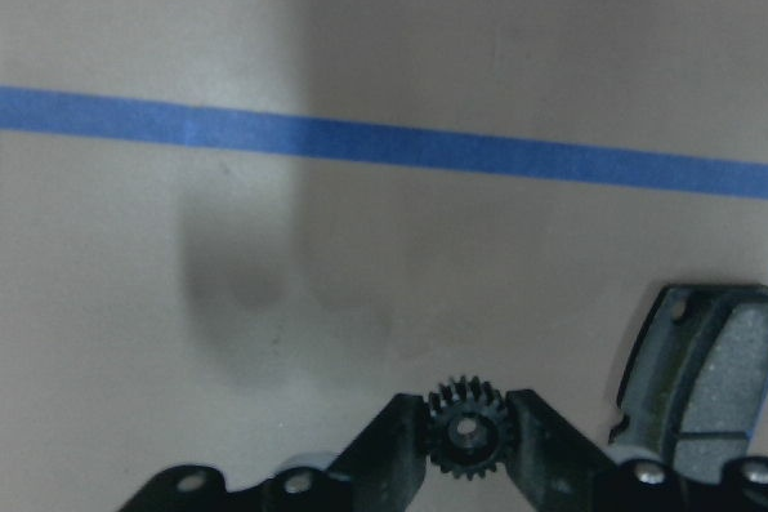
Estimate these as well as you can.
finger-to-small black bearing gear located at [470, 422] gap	2 centimeters
